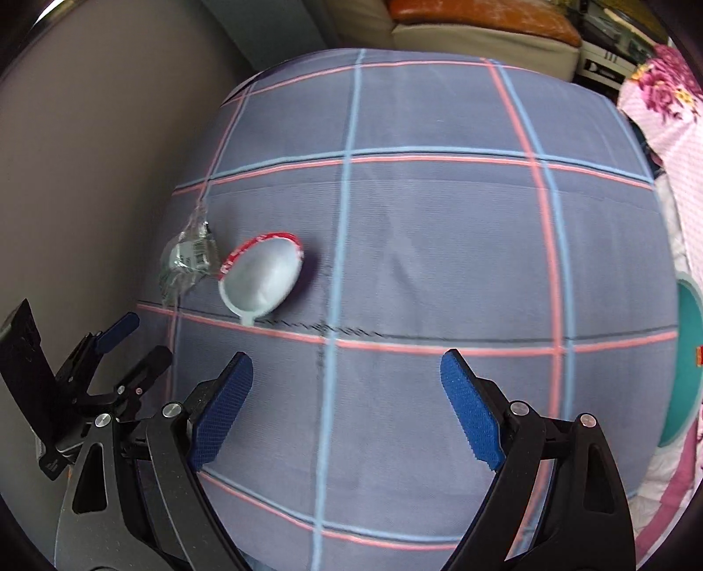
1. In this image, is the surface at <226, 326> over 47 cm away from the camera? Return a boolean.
False
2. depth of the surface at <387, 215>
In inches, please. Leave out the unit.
7.8
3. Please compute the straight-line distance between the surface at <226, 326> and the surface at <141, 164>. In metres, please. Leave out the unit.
0.381
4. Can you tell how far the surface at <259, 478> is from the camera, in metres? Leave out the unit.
0.174
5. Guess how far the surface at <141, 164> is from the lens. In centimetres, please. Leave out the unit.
34.2
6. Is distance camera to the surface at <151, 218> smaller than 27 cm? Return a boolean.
False
